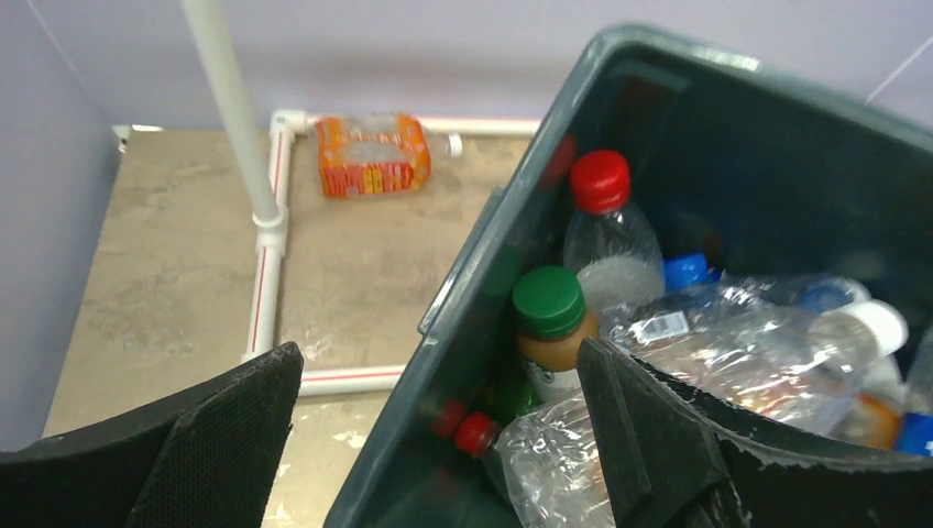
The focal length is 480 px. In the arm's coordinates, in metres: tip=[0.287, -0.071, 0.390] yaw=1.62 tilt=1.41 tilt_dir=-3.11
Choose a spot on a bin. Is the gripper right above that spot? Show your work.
Bin: at (782, 176)
Where the gripper would land: (411, 496)
Offset right in the picture ≈ 0.181 m
Offset up in the picture ≈ 0.119 m
Picture right, in the arm's axes = (cos(yaw), sin(yaw)) = (cos(1.62), sin(1.62)) = (-0.049, 0.999)
Picture up, in the arm's axes = (-sin(yaw), cos(yaw)) = (-0.999, -0.049)
Move = offset right × picture right + offset up × picture up = 0.181 × (-0.049, 0.999) + 0.119 × (-0.999, -0.049) = (-0.128, 0.175) m
Goal = tip + move = (0.287, -0.071) + (-0.128, 0.175) = (0.159, 0.104) m
Distance to move = √((-0.128)² + 0.175²) = 0.217 m
Lined up (within 0.02 m)? 0.217 ≥ 0.02, so no
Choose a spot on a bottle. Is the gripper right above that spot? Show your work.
Bottle: at (558, 323)
Where the gripper would land: (411, 496)
Offset right in the picture ≈ 0.068 m
Offset up in the picture ≈ 0.055 m
Picture right, in the arm's axes = (cos(yaw), sin(yaw)) = (cos(1.62), sin(1.62)) = (-0.049, 0.999)
Picture up, in the arm's axes = (-sin(yaw), cos(yaw)) = (-0.999, -0.049)
Move = offset right × picture right + offset up × picture up = 0.068 × (-0.049, 0.999) + 0.055 × (-0.999, -0.049) = (-0.058, 0.065) m
Goal = tip + move = (0.287, -0.071) + (-0.058, 0.065) = (0.229, -0.006) m
Distance to move = √((-0.058)² + 0.065²) = 0.087 m
Lined up (within 0.02 m)? 0.087 ≥ 0.02, so no
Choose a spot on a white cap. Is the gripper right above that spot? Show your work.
White cap: at (876, 314)
Where the gripper would land: (411, 496)
Offset right in the picture ≈ 0.229 m
Offset up in the picture ≈ 0.053 m
Picture right, in the arm's axes = (cos(yaw), sin(yaw)) = (cos(1.62), sin(1.62)) = (-0.049, 0.999)
Picture up, in the arm's axes = (-sin(yaw), cos(yaw)) = (-0.999, -0.049)
Move = offset right × picture right + offset up × picture up = 0.229 × (-0.049, 0.999) + 0.053 × (-0.999, -0.049) = (-0.064, 0.226) m
Goal = tip + move = (0.287, -0.071) + (-0.064, 0.226) = (0.223, 0.155) m
Distance to move = √((-0.064)² + 0.226²) = 0.235 m
Lined up (within 0.02 m)? 0.235 ≥ 0.02, so no
